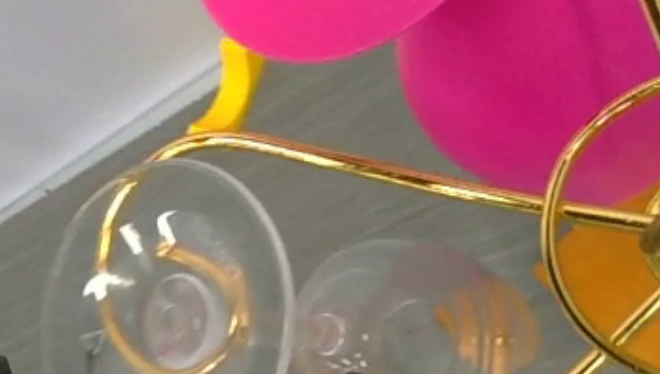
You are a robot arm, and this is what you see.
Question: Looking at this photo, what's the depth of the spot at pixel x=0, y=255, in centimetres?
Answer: 71.8 cm

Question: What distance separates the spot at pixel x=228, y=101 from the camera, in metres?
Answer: 0.605 m

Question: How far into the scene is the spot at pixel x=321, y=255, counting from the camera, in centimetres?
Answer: 55.6 cm

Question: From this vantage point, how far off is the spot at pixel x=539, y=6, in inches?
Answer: 9.0 in

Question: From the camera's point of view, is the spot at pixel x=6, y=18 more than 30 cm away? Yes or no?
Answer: yes

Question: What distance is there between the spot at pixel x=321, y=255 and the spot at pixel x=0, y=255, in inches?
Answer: 13.3 in

